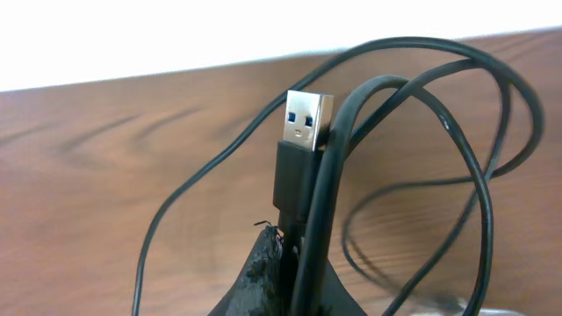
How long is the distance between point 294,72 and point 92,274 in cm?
33.3

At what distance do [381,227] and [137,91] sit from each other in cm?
35.0

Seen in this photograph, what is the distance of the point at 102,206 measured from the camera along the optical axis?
330mm

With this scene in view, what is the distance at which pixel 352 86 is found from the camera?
0.362 metres

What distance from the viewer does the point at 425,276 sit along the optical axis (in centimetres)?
28.5

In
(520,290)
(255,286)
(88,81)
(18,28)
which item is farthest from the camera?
(88,81)

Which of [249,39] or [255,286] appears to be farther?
[249,39]

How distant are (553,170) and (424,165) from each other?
0.138 meters

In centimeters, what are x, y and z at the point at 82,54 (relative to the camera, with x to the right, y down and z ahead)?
(-23.8, -12.4, 34.3)

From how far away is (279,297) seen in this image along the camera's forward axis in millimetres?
64

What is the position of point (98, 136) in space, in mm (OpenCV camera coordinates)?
(-230, -26, 362)

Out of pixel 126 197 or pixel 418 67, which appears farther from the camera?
pixel 418 67

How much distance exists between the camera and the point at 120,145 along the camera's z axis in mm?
355

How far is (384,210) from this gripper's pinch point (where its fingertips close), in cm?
24.6

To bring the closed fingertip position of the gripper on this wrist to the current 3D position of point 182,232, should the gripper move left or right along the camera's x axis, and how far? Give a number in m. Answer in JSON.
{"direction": "left", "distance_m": 0.107}

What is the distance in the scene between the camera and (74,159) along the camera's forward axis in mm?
353

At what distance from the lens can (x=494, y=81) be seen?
1.156 feet

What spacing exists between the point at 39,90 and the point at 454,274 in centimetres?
55.9

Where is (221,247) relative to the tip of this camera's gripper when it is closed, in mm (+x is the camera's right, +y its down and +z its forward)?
(-61, 63, 213)

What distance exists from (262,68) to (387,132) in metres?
0.180

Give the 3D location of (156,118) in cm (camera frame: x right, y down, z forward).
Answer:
(-15.6, -5.0, 36.5)

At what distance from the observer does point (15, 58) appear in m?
0.338

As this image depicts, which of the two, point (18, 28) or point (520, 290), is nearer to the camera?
point (520, 290)

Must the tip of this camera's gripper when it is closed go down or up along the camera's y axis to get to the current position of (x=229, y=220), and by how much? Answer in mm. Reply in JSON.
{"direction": "down", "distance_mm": 36}

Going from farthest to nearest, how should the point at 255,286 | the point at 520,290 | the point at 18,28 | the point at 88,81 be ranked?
the point at 88,81
the point at 18,28
the point at 520,290
the point at 255,286

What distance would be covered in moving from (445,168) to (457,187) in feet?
0.080

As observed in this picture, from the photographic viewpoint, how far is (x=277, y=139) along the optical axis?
346 mm
